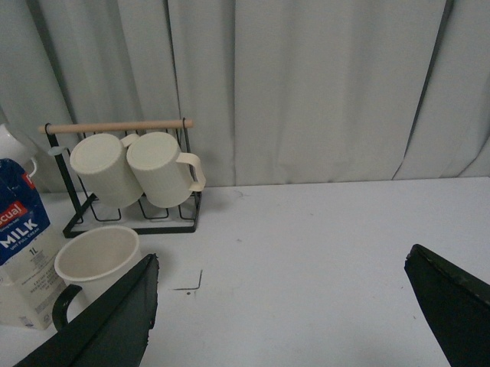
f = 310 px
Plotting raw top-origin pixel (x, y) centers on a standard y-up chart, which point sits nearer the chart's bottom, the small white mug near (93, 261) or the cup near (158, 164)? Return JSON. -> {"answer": "the cup"}
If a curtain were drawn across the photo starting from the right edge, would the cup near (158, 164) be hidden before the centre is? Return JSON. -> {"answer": "no"}
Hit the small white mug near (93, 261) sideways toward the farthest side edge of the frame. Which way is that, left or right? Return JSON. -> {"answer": "right"}
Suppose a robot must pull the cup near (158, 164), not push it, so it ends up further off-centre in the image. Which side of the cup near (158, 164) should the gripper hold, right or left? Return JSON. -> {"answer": "left"}
